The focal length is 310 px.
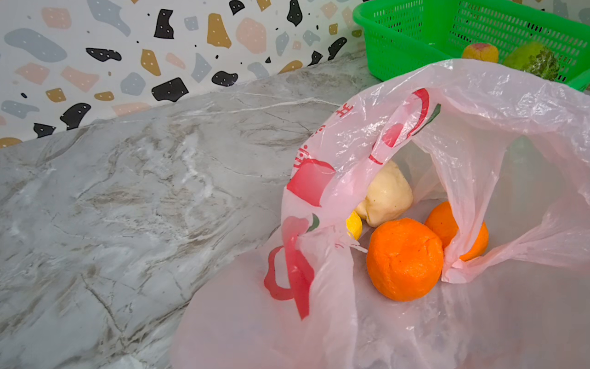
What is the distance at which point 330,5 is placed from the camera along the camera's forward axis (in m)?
0.651

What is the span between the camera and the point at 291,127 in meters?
0.503

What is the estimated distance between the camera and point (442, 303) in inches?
10.74

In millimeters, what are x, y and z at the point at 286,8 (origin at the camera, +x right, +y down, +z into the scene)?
(-11, -299, 620)

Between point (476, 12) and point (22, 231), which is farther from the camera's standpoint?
point (476, 12)

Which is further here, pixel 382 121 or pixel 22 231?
pixel 22 231

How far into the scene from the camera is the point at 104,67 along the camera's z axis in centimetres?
55.1

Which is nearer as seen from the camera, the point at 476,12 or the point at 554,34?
the point at 554,34

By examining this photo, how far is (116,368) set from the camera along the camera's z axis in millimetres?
268

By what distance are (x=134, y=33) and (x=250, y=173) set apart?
299 mm

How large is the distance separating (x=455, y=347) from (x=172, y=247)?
0.304m

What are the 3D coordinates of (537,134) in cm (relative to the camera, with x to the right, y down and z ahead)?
(14.1, -2.7, 16.8)

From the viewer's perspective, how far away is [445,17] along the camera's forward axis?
637mm

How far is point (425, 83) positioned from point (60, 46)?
1.795 feet

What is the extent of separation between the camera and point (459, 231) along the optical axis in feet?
0.807

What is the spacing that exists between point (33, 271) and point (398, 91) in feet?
1.301

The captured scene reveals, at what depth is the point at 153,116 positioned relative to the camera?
55.3cm

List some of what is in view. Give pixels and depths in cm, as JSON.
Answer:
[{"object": "big orange", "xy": [405, 258], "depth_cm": 25.8}]
